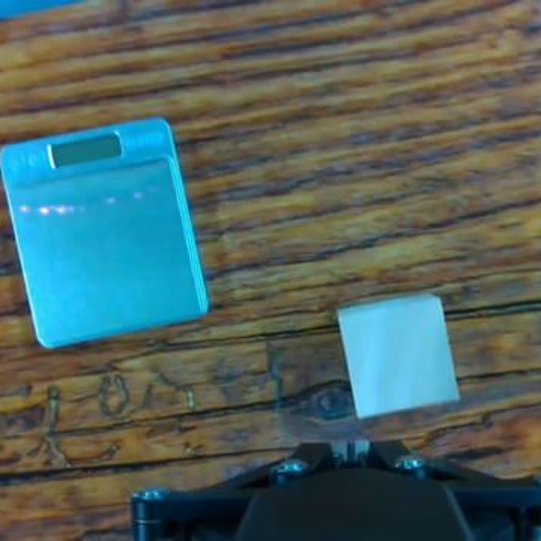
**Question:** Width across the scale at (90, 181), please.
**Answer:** 104 millimeters

